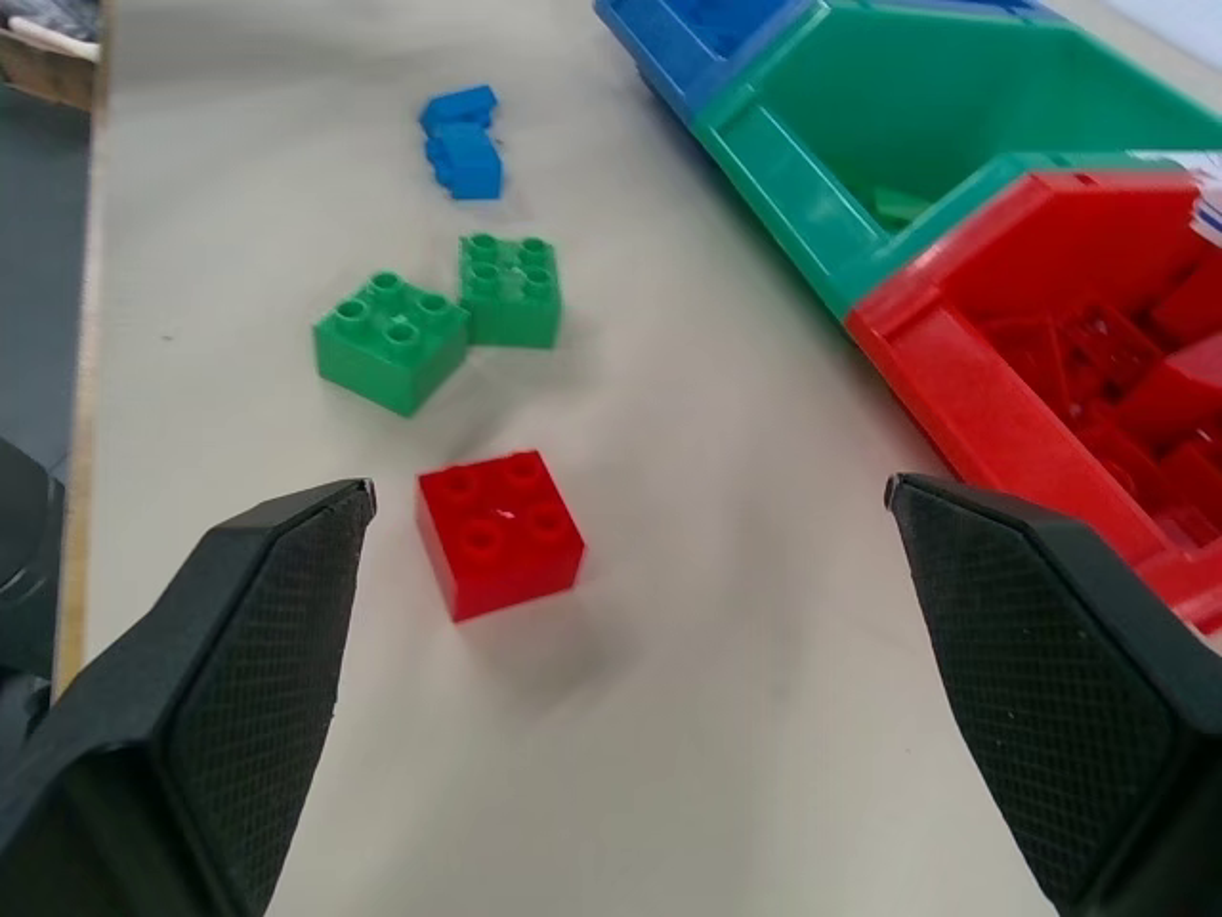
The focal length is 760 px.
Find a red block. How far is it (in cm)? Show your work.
Pixel: (499, 533)
Endpoints: (479, 461), (521, 602)
Size in the image = √((521 − 479)² + (602 − 461)²) = 147 px
Real size ≈ 3.5 cm
Distance = focal length × real size ÷ size in the image = 760 × 3.5 ÷ 147 = 18.1 cm
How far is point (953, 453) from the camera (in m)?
0.218
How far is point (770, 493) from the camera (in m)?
0.220
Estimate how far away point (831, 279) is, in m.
0.249
